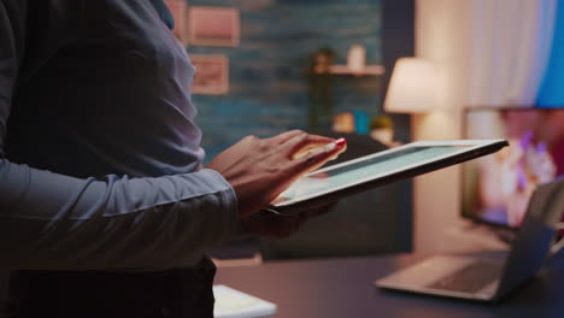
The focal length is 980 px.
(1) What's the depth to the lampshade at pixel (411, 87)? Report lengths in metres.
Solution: 3.62
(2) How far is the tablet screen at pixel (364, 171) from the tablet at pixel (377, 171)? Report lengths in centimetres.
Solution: 4
